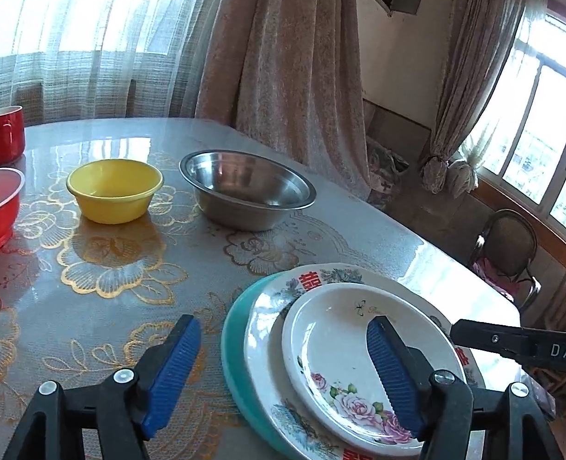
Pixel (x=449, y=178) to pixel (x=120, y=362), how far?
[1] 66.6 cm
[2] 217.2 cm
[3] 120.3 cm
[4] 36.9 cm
2
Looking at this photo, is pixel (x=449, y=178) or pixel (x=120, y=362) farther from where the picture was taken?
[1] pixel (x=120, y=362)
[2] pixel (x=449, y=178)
2
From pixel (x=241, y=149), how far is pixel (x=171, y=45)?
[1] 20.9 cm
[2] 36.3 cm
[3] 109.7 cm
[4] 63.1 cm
4
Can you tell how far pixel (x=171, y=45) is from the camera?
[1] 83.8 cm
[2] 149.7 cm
1
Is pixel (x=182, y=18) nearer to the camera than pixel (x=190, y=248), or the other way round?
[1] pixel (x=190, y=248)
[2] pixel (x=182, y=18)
1
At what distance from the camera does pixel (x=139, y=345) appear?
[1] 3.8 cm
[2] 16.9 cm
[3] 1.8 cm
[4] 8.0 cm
2
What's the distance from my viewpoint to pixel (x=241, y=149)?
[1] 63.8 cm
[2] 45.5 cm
1
